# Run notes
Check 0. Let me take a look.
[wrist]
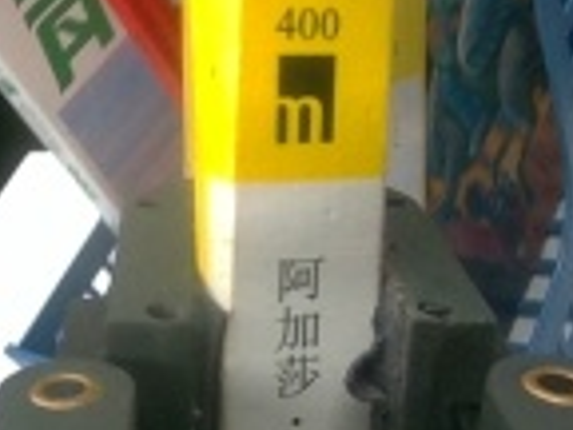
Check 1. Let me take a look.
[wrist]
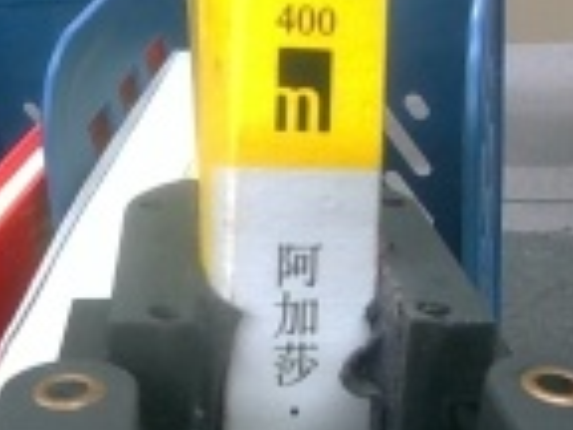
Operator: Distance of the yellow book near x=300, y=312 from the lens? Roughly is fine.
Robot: The yellow book near x=300, y=312 sits about 0.09 meters away.
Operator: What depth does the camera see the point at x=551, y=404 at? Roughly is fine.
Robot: Close to 0.07 meters.
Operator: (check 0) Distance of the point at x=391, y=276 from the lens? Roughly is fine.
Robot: Approximately 0.09 meters.
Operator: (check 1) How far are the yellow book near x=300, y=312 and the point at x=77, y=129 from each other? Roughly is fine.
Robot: Somewhere around 0.11 meters.
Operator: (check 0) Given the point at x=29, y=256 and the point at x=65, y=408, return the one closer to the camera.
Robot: The closer one is the point at x=65, y=408.
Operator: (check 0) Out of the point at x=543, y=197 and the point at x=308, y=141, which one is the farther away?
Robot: My answer is the point at x=543, y=197.
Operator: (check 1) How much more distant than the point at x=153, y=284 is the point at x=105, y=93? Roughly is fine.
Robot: Around 0.11 meters, I think.
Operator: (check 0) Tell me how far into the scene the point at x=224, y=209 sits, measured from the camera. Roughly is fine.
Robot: 0.09 meters from the camera.
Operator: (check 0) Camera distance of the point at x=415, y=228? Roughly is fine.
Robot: Roughly 0.10 meters.
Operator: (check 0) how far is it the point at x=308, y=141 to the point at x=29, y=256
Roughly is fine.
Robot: Close to 0.58 meters.
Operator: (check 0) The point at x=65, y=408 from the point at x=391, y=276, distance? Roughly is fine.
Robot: About 0.04 meters apart.
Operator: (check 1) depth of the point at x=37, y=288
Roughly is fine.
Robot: Looks like 0.16 meters.
